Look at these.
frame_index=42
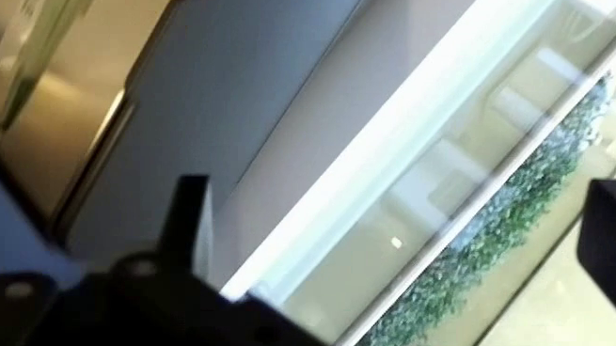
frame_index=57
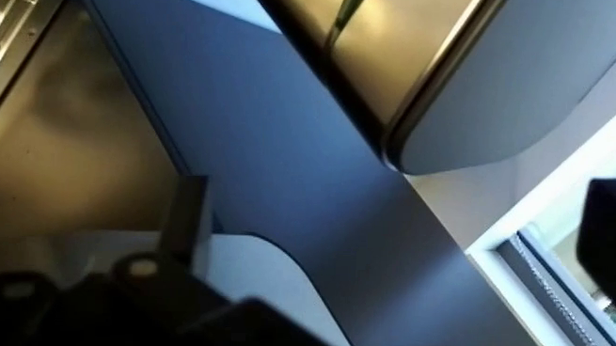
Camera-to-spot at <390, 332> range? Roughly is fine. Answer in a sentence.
In this image, the depth of the spot at <390, 332> is roughly 0.31 meters.
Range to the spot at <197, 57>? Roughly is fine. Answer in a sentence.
Measured from the camera, the spot at <197, 57> is 0.38 meters away.
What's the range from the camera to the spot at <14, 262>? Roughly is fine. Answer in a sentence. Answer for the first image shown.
Relative to the camera, the spot at <14, 262> sits at a depth of 0.37 meters.
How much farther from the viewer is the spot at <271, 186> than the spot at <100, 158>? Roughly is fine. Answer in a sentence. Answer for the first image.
The distance from the camera to the spot at <271, 186> exceeds that to the spot at <100, 158> by 0.63 meters.
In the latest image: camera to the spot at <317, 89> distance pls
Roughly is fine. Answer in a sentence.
The depth of the spot at <317, 89> is 0.47 meters.
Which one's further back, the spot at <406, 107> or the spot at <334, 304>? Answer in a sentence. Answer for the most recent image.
Comparing the spot at <406, 107> with the spot at <334, 304>, the object at greater depth is the spot at <334, 304>.
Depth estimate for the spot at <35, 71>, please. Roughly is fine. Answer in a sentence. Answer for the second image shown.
The scene depth at the spot at <35, 71> is 0.36 meters.
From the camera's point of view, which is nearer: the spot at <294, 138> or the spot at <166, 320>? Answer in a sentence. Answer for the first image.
Of the spot at <166, 320> and the spot at <294, 138>, the one nearer the lens is the spot at <166, 320>.
